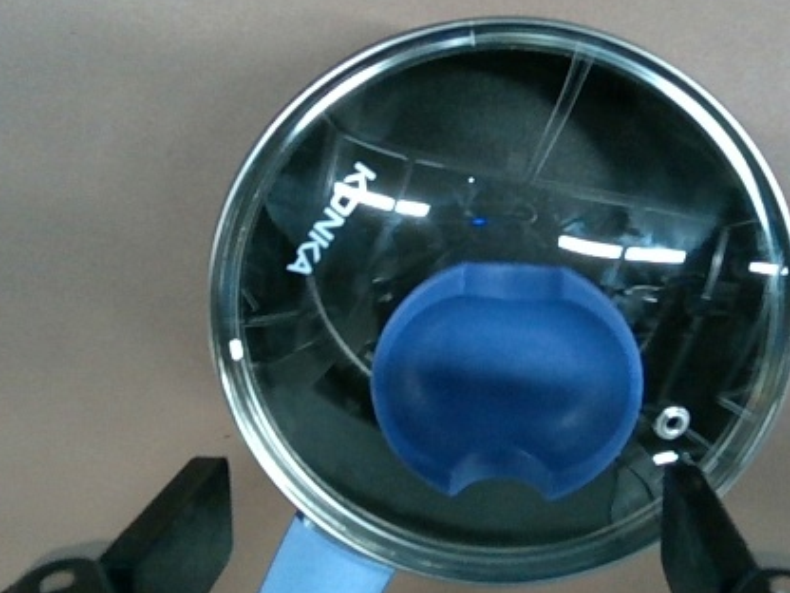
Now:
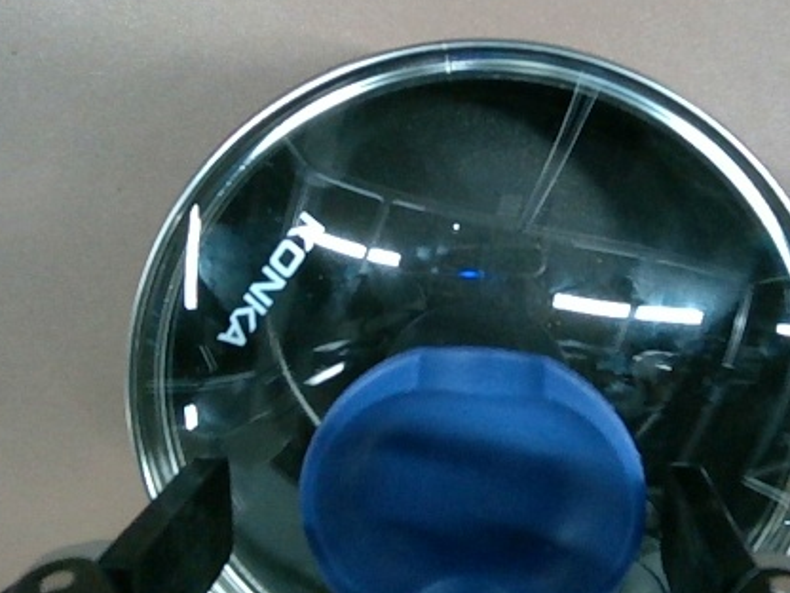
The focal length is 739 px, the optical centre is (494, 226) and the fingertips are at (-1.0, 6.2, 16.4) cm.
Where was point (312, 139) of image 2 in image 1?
[352, 106]
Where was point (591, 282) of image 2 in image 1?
[588, 227]
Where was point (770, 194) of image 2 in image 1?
[743, 147]
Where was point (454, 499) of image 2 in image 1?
[493, 381]
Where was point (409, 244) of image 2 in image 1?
[430, 196]
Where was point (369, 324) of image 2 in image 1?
[404, 261]
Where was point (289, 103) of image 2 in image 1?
[341, 73]
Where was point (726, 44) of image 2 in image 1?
[705, 15]
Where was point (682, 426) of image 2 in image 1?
[667, 352]
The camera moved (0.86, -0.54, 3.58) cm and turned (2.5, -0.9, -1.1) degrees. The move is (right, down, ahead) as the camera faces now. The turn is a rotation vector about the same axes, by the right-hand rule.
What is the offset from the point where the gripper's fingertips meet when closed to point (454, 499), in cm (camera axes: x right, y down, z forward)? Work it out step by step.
Same point in image 1: (493, 381)
Lens distortion: small
Without the rotation = (493, 381) rotated by (-2.5, 0.9, 1.1) degrees = (501, 415)
Disparity in y = 415 - 499 = -84 px
Pixels from centre = 415 - 226 = 189 px
Depth = (focal length · move down - pixels from centre · move ahead) / disparity = (739 · (-0.54) - 189 · 3.58) / (-84) = (-399.06 - 676.62) / (-84) = -1075.68 / (-84) = 12.8 cm
Right of the camera = (x - centre x) · depth / focal length = (454 - 494) · 12.8 / 739 = -0.7 cm
Down from the camera = (y - centre y) · depth / focal length = (499 - 226) · 12.8 / 739 = 4.7 cm
Offset = (right, down, depth) - fingertips = (-0.7, 4.7, 12.8) - (-1.0, 6.2, 16.4) = (0.3, -1.5, -3.6) cm
Is that point where the fingertips would close? maybe
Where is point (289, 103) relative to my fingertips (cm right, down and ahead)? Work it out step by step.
Same point in image 1: (341, 73)
Lens distortion: small
Without the rotation = (341, 73) rotated by (-2.5, 0.9, 1.1) degrees = (357, 104)
Disparity in x = 357 - 289 = 68 px
Pixels from centre = 357 - 494 = -137 px
Depth = (focal length · move right - pixels from centre · move ahead) / disparity = (739 · 0.86 - (-137) · 3.58) / 68 = (635.54 - (-490.46)) / 68 = 1126 / 68 = 16.6 cm
Right of the camera = (x - centre x) · depth / focal length = (289 - 494) · 16.6 / 739 = -4.6 cm
Down from the camera = (y - centre y) · depth / focal length = (103 - 226) · 16.6 / 739 = -2.8 cm
Offset = (right, down, depth) - fingertips = (-4.6, -2.8, 16.6) - (-1.0, 6.2, 16.4) = (-3.6, -9.0, 0.2) cm
Is that point where the fingertips would close? no
